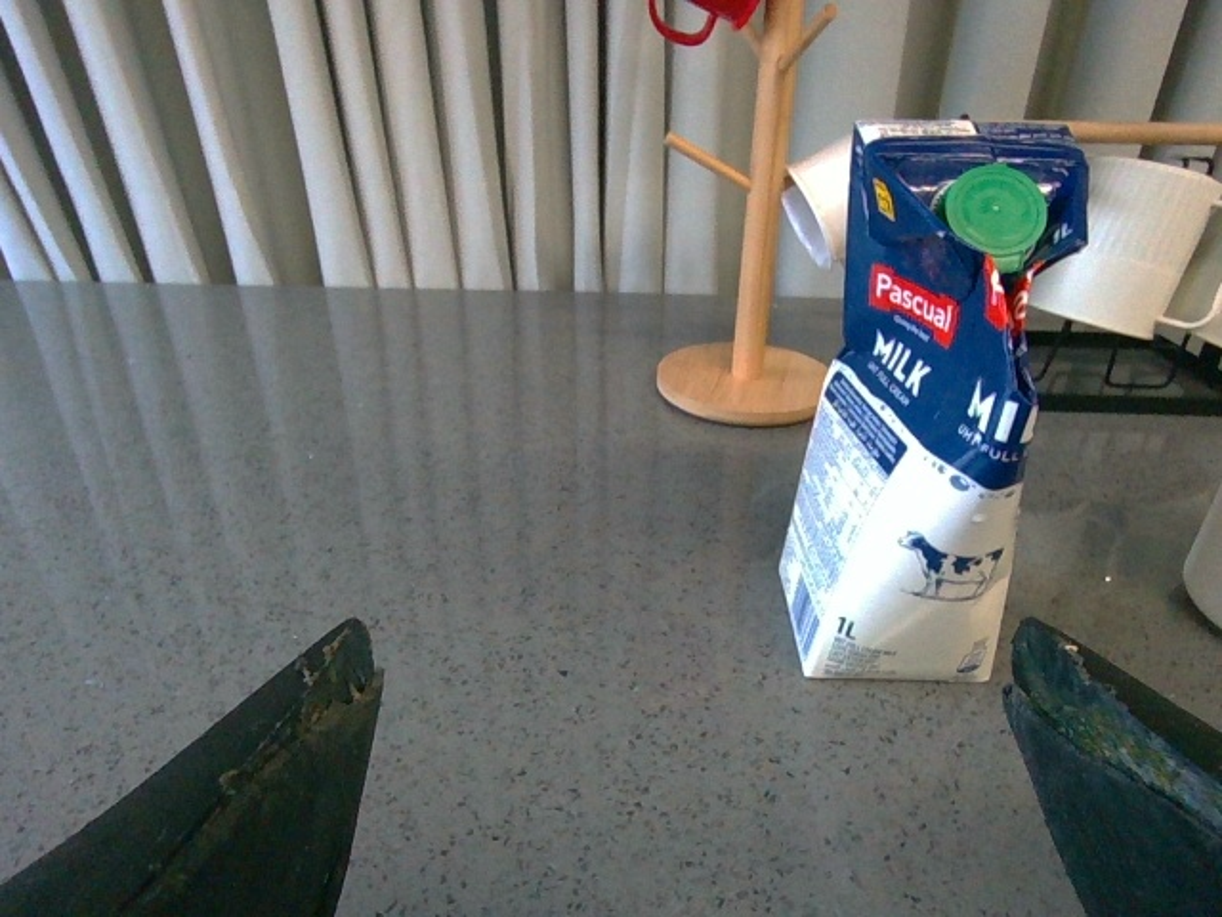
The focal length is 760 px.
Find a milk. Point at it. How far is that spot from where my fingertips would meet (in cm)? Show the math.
Where the fingertips would meet: pixel (677, 630), depth ≈ 10.2 cm
Milk: pixel (927, 402), depth ≈ 24.4 cm
Forward = object depth − fingertip depth = 24.4 − 10.2 = 14.2 cm
Right of the fingertips ≈ 9.3 cm
Down from the fingertips ≈ -4.3 cm
Straight-line distance = √(forward² + right² + down²) = √(14.2² + 9.3² + (-4.3)²) = 17.5 cm
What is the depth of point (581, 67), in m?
0.639
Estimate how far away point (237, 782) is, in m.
0.069
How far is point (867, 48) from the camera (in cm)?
61.6
